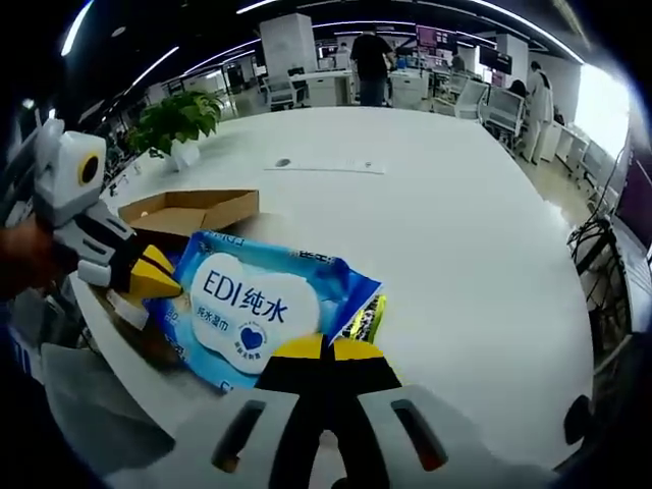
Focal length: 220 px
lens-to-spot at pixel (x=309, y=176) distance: 45 cm
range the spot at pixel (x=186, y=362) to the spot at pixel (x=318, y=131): 70 cm
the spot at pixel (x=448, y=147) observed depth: 51 cm
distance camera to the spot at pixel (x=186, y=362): 12 cm
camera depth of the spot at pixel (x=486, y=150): 50 cm
